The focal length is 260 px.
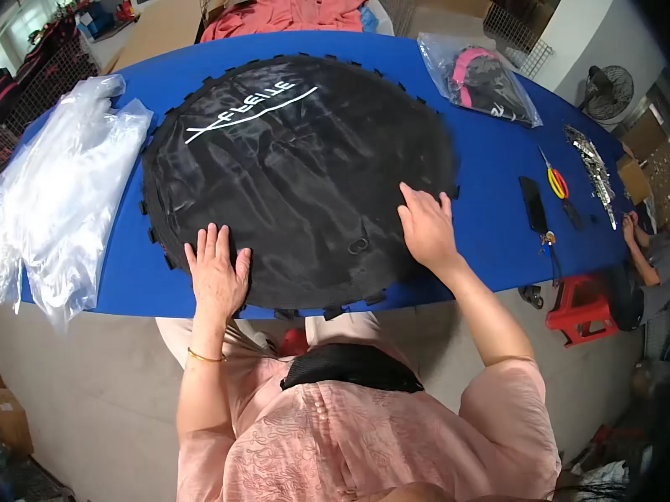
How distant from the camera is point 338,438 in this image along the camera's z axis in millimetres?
224

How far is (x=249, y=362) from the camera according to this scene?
0.50 m

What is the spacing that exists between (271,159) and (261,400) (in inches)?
19.70

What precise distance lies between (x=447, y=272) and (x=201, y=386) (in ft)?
1.40

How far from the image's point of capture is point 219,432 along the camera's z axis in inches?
11.62

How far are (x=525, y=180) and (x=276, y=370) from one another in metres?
0.81

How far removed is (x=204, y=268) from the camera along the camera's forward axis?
38.9 centimetres

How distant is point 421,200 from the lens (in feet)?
1.49

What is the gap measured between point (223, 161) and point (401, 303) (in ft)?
1.54

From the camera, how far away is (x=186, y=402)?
0.30 metres

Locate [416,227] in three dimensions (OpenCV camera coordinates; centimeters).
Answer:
(13.9, -3.9, 42.3)

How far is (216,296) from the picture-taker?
35.9cm

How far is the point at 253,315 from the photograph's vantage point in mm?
415

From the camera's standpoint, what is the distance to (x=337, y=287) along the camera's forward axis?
1.454 feet

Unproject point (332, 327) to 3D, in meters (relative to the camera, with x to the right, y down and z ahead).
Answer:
(-0.004, 0.181, 0.590)

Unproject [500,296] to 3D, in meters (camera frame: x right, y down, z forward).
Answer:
(0.944, 0.258, 1.227)
